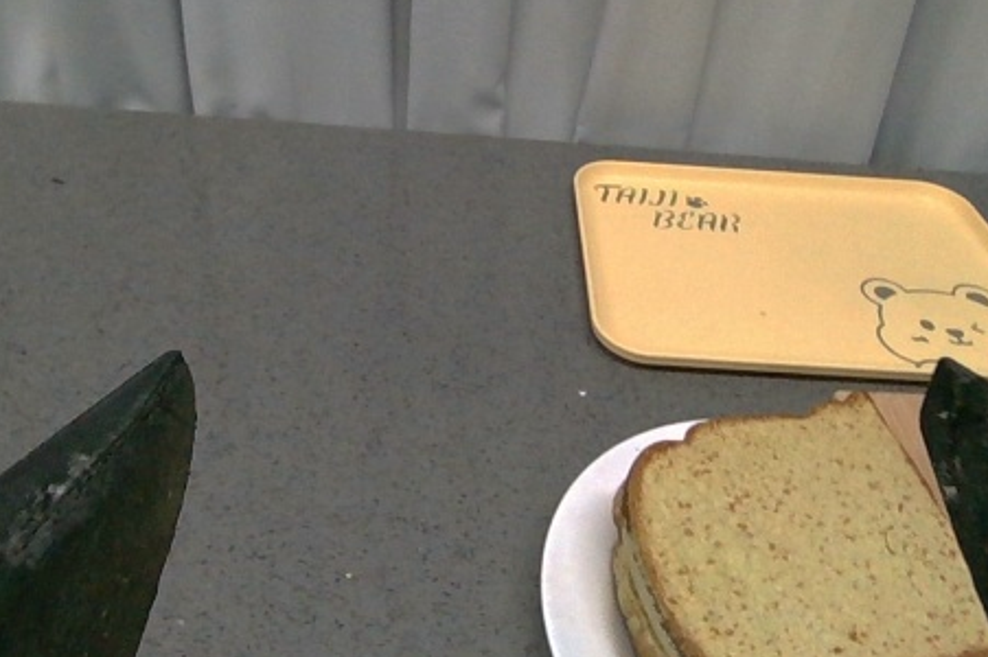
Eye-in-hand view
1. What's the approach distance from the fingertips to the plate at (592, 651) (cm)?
Approximately 12.8cm.
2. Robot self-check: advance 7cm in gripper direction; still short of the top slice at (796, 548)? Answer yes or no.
Yes
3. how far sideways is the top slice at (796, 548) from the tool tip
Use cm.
About 11.5cm to the right, I think.
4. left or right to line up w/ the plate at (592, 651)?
Confirmed: right.
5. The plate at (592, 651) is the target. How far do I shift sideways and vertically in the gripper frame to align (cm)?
You'd move 3.7cm to the right and 25.0cm down.
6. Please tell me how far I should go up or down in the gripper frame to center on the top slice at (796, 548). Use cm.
Move 21.3cm down.
